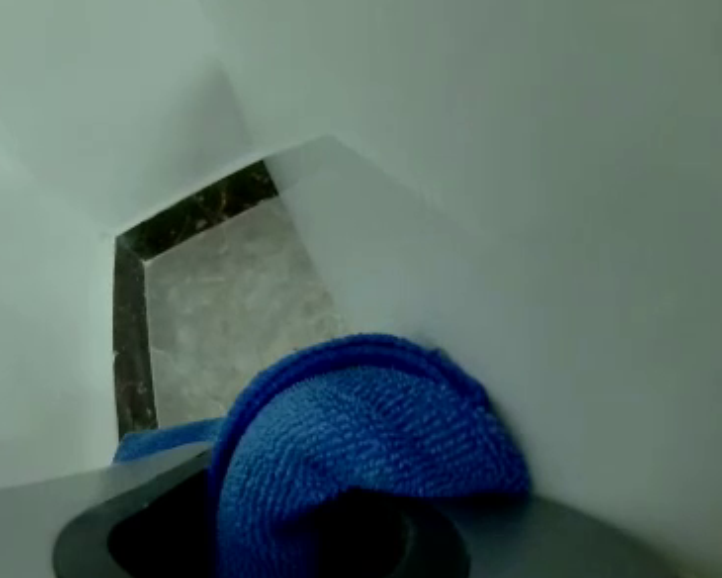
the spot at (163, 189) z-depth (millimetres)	477
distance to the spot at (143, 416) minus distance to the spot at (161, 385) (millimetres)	-65
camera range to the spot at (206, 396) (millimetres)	425
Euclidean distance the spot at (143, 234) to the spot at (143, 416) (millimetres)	389
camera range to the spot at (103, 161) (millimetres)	369
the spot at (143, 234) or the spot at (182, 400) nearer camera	spot at (182, 400)
